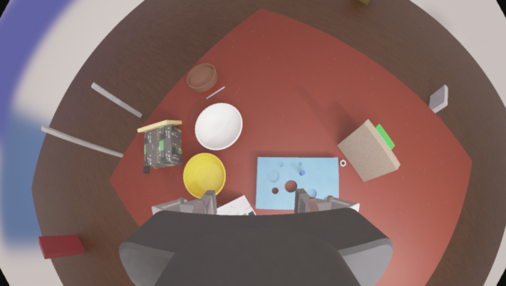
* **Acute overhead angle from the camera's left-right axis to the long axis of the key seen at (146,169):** 89 degrees
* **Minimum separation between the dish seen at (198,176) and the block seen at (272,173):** 0.078 m
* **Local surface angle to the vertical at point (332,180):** 90 degrees
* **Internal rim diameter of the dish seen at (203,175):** 0.113 m
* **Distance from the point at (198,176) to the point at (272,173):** 0.203 m
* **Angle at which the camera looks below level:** 74 degrees
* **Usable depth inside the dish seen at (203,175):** 0.040 m
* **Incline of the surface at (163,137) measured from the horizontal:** 0 degrees
